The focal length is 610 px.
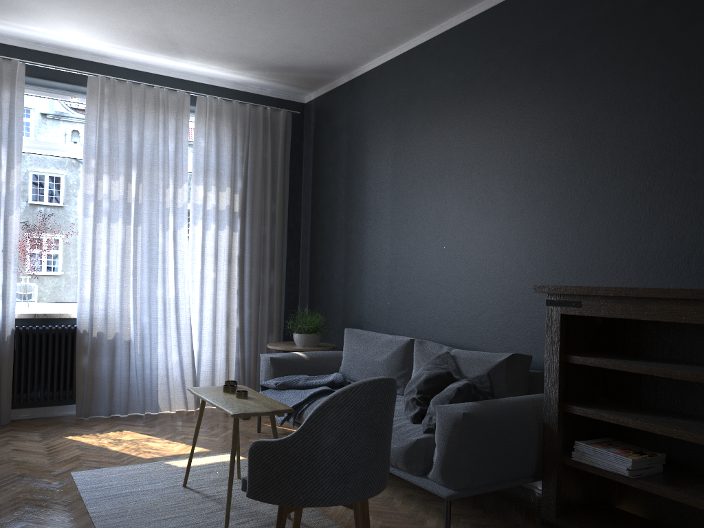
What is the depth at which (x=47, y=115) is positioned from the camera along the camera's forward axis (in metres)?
5.13

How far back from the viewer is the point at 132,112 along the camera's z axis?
5071 mm

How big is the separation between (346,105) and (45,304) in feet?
10.1

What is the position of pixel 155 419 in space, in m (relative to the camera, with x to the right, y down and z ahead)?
(-1.60, 1.18, 4.95)

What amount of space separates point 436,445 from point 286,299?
341cm

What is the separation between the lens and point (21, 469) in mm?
3593

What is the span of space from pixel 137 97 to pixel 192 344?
2.16 meters

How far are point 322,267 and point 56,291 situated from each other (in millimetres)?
2307

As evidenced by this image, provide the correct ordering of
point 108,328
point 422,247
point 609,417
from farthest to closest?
point 108,328 > point 422,247 > point 609,417

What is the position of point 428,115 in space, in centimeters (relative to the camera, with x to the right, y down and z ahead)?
(56, -115, 443)

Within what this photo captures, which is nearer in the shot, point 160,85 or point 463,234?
point 463,234

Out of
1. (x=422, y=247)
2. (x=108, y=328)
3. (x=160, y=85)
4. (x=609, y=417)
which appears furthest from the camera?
(x=160, y=85)

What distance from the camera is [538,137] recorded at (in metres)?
3.55

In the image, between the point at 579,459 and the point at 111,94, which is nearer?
the point at 579,459

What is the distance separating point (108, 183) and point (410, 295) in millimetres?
2640

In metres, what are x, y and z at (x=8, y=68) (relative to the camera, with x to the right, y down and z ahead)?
(-2.61, -1.56, 4.64)

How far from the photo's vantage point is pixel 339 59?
5051 mm

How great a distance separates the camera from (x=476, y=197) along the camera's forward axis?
3978mm

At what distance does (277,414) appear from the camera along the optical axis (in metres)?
2.86

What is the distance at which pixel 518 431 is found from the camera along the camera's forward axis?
9.49 feet

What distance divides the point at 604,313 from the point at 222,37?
351cm

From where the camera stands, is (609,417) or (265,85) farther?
(265,85)

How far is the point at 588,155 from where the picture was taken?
10.7 feet
